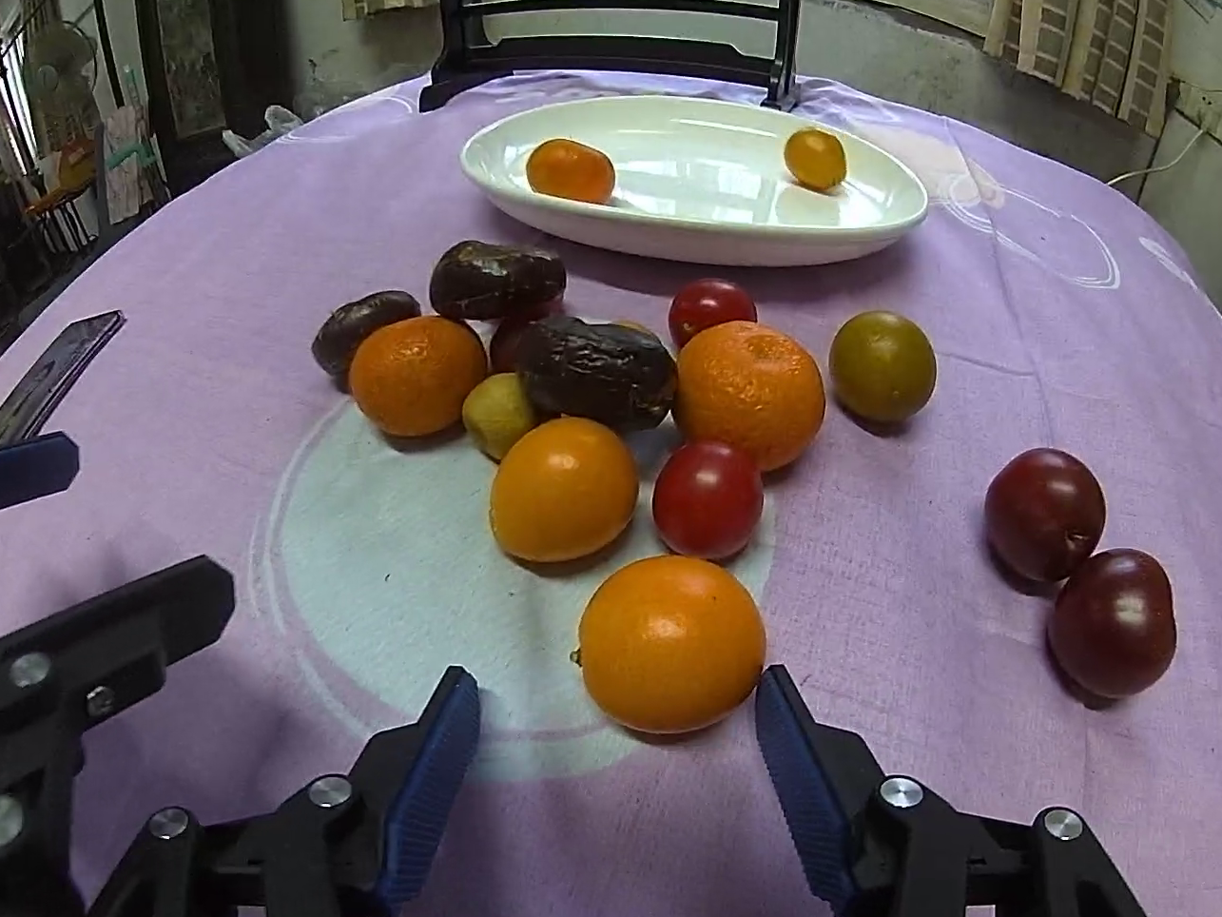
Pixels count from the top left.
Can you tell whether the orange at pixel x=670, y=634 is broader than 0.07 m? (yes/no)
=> No
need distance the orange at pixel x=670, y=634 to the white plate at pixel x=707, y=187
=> 0.285 m
